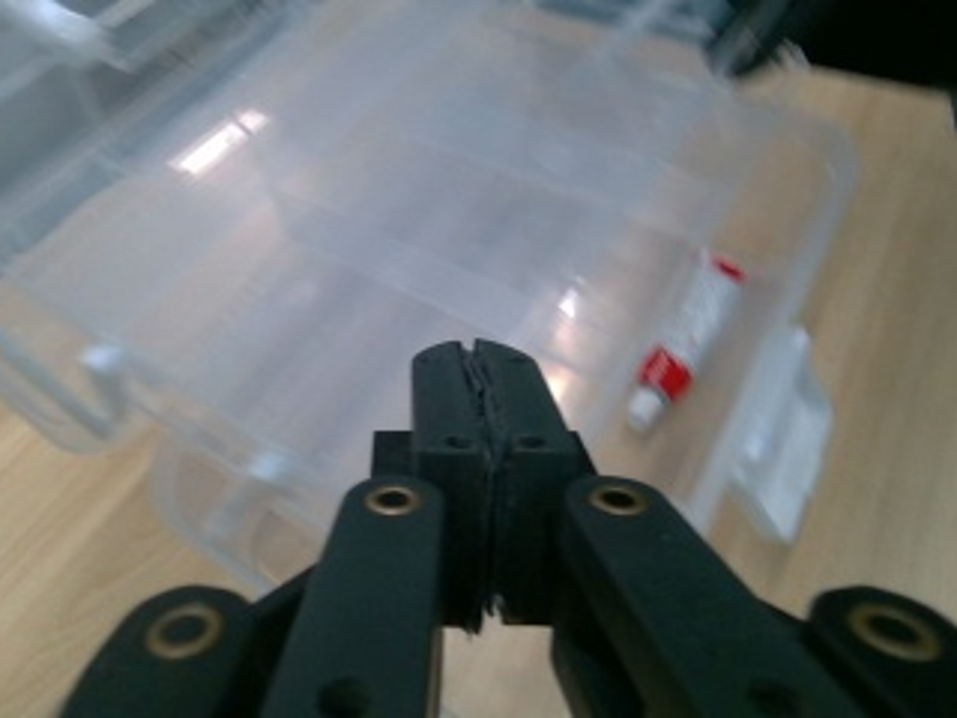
Please check if the red-and-white tube's width goes beyond 5 centimetres. no
